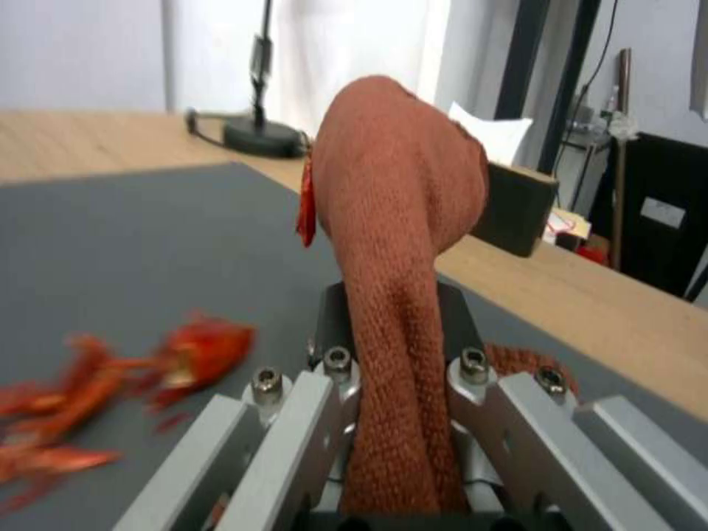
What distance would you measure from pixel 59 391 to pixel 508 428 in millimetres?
217

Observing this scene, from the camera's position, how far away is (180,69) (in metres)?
1.122

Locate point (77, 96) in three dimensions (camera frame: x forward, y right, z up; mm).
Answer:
(964, -753, 345)

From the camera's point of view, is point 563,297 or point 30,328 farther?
point 563,297

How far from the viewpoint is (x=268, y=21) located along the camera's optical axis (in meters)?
0.686

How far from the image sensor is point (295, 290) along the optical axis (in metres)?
0.305

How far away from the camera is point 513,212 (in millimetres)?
463

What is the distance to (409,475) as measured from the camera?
0.085 m

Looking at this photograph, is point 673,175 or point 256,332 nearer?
point 256,332

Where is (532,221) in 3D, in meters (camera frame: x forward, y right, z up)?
(0.454, 0.224, 0.043)

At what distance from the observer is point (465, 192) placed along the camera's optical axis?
0.141 m

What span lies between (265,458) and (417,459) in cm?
3.9

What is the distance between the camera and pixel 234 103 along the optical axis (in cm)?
97.4

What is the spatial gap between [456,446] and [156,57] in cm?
129.4

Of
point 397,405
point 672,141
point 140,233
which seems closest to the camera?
point 397,405

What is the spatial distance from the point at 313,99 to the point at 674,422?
0.712m

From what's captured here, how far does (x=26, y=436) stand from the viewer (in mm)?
165

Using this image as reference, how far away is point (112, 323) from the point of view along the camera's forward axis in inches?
9.27

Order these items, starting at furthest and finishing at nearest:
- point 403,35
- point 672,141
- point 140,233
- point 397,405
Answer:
point 672,141 → point 403,35 → point 140,233 → point 397,405

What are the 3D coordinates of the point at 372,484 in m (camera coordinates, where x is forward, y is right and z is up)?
(0.085, 0.004, -0.039)

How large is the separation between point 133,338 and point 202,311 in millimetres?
46

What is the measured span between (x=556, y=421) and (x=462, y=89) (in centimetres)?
66.7
